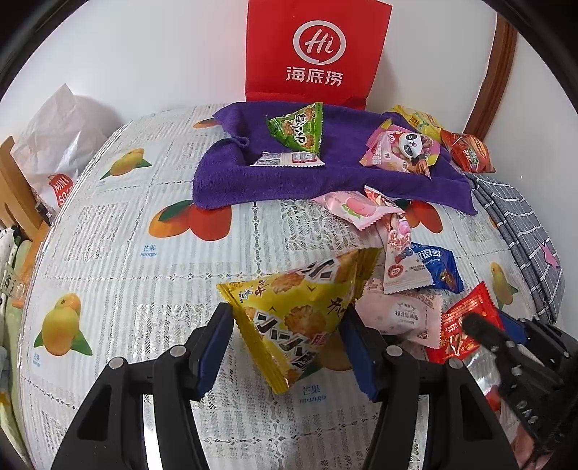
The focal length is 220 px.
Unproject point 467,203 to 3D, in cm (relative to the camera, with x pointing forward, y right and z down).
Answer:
(24.2, 27.1, -7.2)

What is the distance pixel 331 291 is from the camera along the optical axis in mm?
89

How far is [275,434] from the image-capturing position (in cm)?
10.3

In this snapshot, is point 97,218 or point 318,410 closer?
point 318,410

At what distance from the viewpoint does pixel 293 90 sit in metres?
0.306

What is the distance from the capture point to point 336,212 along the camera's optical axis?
18.8 cm

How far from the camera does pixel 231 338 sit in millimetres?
139

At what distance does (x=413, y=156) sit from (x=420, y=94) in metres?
0.399

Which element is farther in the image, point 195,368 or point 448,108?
point 448,108

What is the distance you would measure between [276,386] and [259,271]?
0.292ft

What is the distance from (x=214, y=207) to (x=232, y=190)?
24mm

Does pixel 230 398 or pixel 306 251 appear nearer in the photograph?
pixel 230 398

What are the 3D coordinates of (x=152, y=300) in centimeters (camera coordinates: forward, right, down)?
(14.6, -10.2, 3.8)

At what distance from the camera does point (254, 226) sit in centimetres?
19.6

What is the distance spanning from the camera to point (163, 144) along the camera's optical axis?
0.907ft

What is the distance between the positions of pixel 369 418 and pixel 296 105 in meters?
0.412

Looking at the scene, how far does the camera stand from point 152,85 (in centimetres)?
31.4

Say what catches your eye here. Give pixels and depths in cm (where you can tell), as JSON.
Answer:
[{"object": "pink panda packet", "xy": [401, 148], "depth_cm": 23.6}, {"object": "purple towel", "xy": [307, 174], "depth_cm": 19.7}, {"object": "yellow triangular cracker packet", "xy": [296, 311], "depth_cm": 9.4}, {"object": "white packet", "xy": [289, 159], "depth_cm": 20.7}, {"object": "white bag", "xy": [54, 145]}, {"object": "green packet", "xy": [298, 127], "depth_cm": 24.2}]
